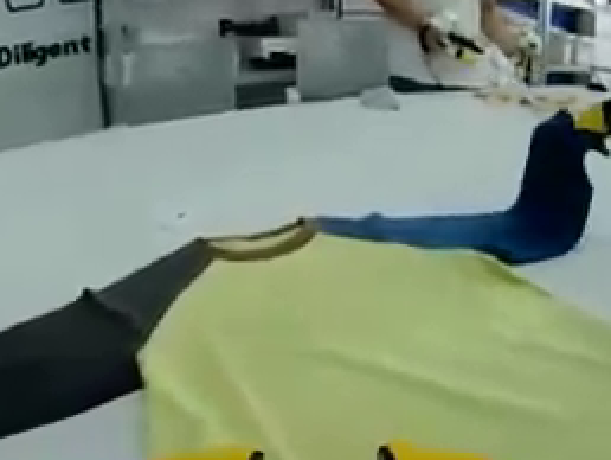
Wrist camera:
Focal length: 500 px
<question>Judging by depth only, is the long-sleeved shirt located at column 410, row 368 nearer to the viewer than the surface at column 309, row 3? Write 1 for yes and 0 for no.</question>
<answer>1</answer>
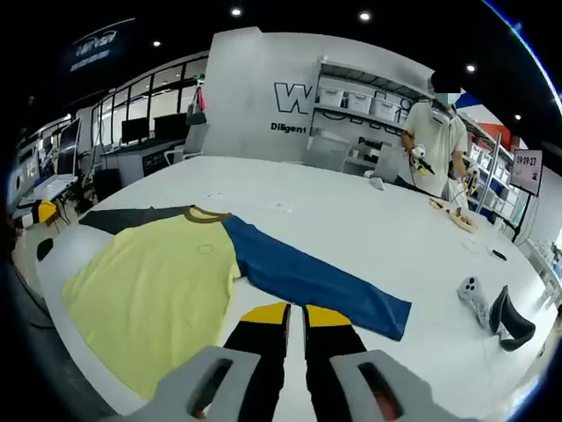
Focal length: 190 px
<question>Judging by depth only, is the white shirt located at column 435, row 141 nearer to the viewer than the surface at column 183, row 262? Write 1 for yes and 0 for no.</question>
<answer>0</answer>
